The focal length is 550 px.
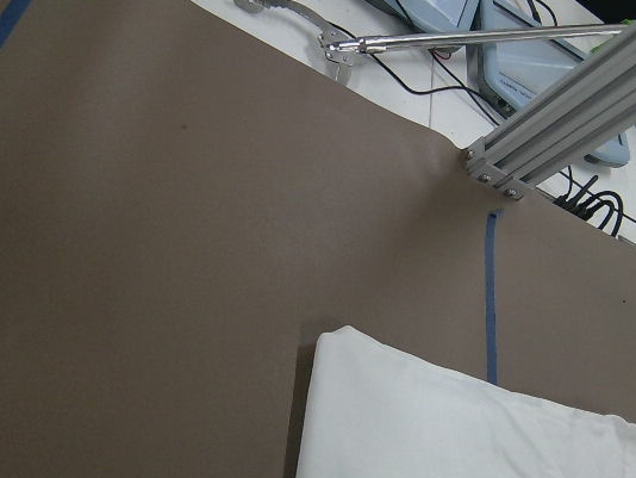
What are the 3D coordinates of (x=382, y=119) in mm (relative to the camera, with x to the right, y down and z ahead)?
(57, -104, 486)

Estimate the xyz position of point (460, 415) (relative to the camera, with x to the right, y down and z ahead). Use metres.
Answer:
(0.101, 0.126, 0.389)

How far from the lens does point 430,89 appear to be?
2.394ft

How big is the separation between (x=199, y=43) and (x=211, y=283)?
0.191 m

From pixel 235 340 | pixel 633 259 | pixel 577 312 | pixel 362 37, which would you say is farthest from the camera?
pixel 362 37

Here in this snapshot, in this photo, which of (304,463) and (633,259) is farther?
(633,259)

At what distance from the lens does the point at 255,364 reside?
1.079 feet

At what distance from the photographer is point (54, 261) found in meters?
0.298

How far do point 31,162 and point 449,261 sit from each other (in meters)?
0.308

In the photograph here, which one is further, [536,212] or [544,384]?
[536,212]

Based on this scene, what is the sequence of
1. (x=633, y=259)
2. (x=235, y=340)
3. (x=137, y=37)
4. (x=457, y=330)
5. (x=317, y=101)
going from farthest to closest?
1. (x=633, y=259)
2. (x=317, y=101)
3. (x=457, y=330)
4. (x=137, y=37)
5. (x=235, y=340)

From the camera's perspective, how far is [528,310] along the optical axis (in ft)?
1.560

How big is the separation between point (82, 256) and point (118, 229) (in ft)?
0.088

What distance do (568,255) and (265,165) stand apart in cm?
32.5

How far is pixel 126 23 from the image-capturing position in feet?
1.284

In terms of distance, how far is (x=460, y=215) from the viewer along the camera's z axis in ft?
1.588

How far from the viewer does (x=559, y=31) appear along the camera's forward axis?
2.796 feet

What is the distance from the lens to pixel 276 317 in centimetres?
35.0

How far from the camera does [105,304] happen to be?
30.1 cm

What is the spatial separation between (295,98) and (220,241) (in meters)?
0.151

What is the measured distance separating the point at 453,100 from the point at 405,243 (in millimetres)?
380

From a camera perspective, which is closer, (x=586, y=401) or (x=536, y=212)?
(x=586, y=401)

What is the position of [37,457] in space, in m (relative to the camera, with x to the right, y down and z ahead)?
(-0.131, 0.102, 0.255)
